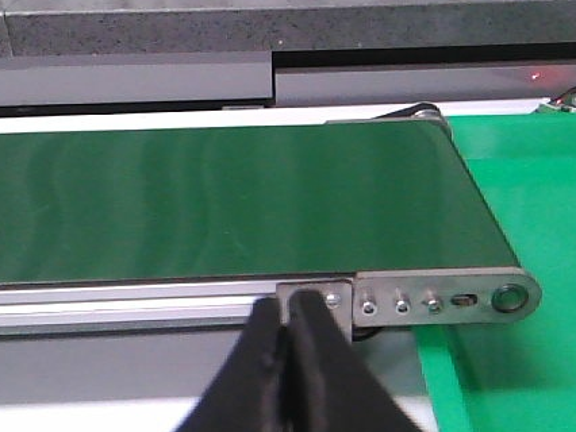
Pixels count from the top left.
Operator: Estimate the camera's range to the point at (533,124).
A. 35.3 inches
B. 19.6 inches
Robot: B.
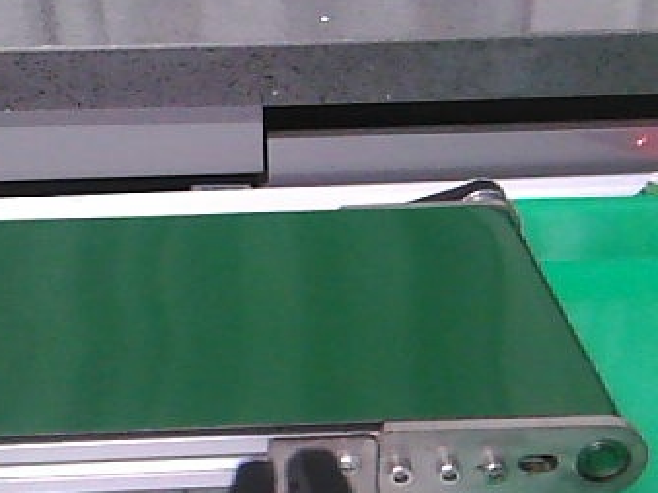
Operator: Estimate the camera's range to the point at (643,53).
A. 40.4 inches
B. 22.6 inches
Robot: B.
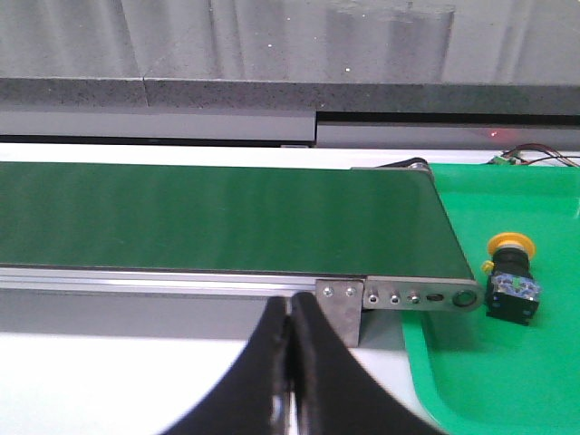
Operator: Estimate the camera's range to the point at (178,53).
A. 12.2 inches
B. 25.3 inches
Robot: B.
